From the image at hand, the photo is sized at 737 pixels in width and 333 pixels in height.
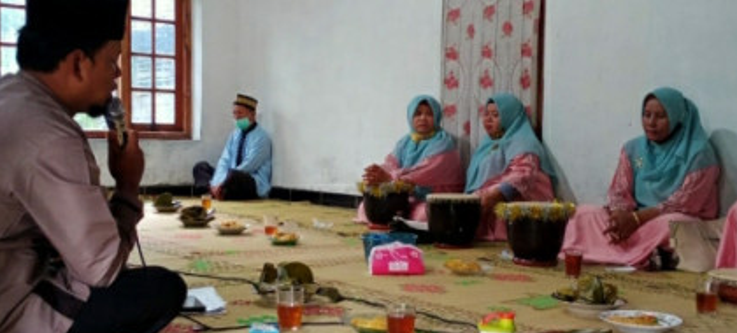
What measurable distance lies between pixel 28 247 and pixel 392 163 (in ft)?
14.5

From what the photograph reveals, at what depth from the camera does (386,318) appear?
2.39m

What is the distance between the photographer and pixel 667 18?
481 centimetres

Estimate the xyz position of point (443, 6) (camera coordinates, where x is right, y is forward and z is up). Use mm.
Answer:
(580, 6227, 1254)

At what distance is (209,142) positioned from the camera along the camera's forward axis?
8.70 m

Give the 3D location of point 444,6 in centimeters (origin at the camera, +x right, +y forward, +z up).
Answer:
(59, 620, 125)

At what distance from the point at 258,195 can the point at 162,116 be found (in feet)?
4.87

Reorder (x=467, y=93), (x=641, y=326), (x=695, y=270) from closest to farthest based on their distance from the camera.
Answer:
(x=641, y=326) → (x=695, y=270) → (x=467, y=93)

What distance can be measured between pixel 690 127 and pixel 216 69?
18.1 ft

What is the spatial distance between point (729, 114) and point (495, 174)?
56.8 inches

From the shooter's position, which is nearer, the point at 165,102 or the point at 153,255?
the point at 153,255

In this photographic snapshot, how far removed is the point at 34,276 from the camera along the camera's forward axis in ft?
6.08

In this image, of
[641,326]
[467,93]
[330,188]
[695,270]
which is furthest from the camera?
[330,188]

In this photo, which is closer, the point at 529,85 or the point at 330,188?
the point at 529,85

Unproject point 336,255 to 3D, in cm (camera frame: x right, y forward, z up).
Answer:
(-18, 428, -48)

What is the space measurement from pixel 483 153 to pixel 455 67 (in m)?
0.91

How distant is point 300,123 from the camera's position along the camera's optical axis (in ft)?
26.2

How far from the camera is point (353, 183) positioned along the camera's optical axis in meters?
7.28

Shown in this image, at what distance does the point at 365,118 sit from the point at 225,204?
1.58 meters

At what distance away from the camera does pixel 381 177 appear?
18.1ft

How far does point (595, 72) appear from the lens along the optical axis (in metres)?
5.22

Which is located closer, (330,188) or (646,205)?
(646,205)

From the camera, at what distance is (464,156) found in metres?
6.01
